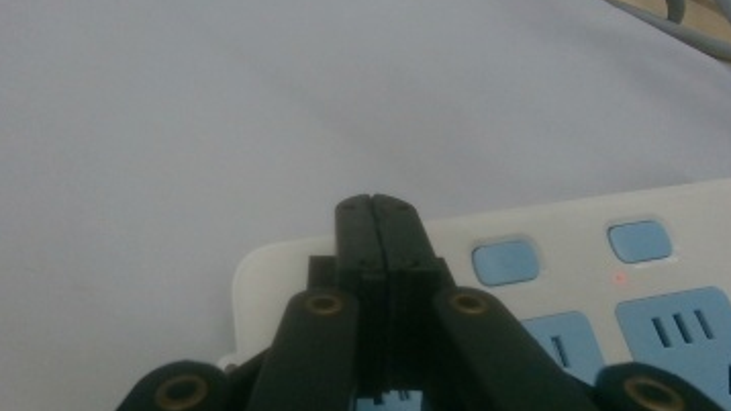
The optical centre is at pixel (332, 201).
Operator: Find the blue switch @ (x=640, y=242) in the camera frame (x forward, y right, z up) and report its coordinates in centimeters.
Robot: [12.7, 8.9, -1.2]
Operator: Where is the white plastic power strip located with respect to the camera? Answer as x, y, z in centimeters, with axes x forward, y right, z up.
Robot: [13.3, 11.4, -0.3]
